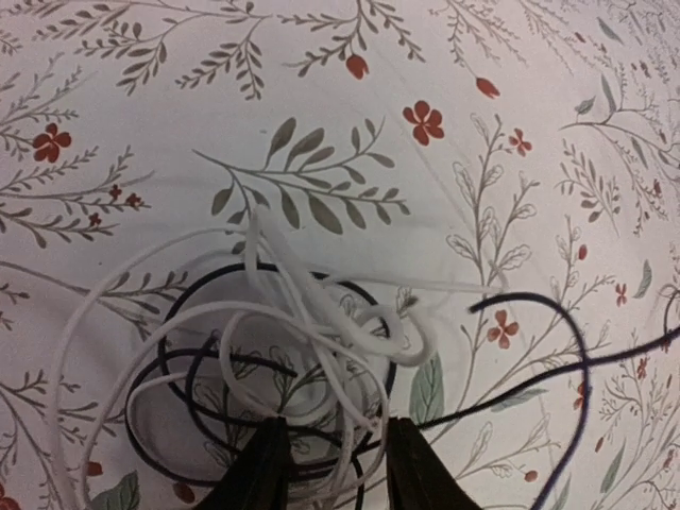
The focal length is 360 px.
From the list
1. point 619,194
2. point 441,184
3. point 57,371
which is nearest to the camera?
point 57,371

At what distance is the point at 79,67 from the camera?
93 millimetres

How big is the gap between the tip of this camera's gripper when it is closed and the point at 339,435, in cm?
0.8

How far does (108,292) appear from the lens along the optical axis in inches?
3.52

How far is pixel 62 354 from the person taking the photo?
0.083m

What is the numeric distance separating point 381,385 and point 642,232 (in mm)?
170

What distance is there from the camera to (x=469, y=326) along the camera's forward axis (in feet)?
0.379

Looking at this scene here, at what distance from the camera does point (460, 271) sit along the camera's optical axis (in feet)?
0.384

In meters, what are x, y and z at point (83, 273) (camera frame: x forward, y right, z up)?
(0.088, -0.074, -0.007)

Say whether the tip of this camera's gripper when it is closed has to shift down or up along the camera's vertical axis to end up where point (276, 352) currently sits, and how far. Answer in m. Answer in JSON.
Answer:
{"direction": "up", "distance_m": 0.023}

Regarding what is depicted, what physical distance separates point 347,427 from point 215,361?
0.044 m

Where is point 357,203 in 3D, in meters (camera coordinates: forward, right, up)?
(0.111, 0.006, 0.014)

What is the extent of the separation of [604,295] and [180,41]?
0.203 metres

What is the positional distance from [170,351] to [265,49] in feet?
0.332

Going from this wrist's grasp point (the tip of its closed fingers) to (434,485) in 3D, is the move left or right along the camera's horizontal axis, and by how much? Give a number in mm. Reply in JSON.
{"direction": "right", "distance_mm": 19}

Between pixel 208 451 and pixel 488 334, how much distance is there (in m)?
0.099

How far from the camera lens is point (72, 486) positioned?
0.077 m

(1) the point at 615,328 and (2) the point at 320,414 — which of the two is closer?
(2) the point at 320,414

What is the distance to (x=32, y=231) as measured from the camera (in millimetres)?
84

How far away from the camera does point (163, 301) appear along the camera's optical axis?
9.3 cm

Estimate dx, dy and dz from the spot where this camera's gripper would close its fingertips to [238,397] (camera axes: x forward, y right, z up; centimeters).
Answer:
(0.1, -2.8, 1.0)

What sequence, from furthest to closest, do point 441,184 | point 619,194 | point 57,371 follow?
point 619,194, point 441,184, point 57,371

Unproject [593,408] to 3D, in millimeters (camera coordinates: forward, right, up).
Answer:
(128, 119, -74)

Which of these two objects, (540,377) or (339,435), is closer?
(339,435)

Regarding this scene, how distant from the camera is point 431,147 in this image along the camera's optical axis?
120 millimetres

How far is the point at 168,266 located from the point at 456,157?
102mm

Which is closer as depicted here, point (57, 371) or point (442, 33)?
point (57, 371)
